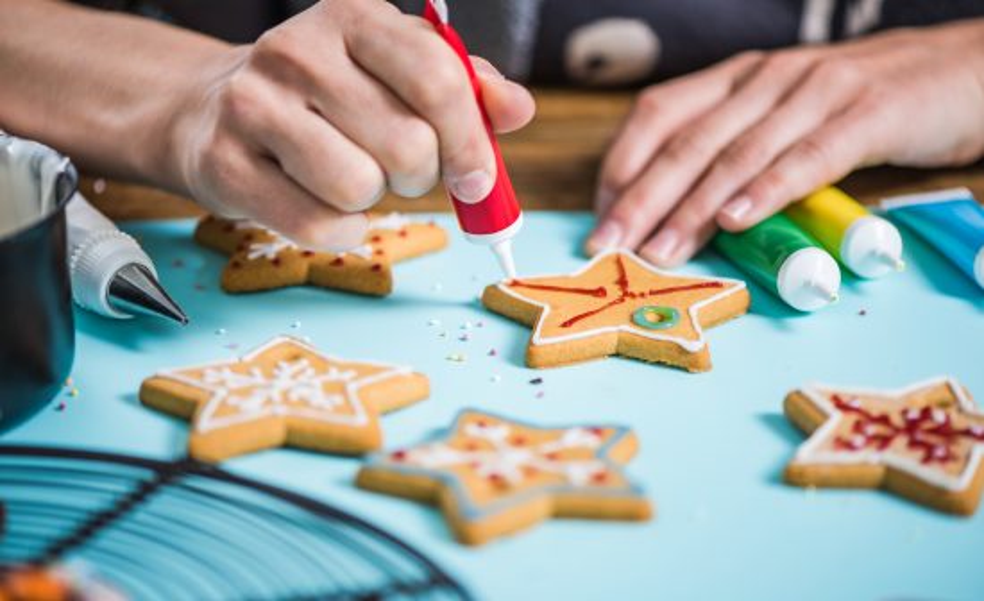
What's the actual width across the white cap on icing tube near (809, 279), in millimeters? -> Approximately 21 millimeters
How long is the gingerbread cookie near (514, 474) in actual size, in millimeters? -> Approximately 80 millimeters
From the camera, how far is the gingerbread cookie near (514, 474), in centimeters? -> Approximately 49.4 centimeters
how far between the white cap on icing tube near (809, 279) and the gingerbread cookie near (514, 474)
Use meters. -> Approximately 0.152 meters
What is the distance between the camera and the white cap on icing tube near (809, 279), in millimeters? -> Approximately 594 millimeters
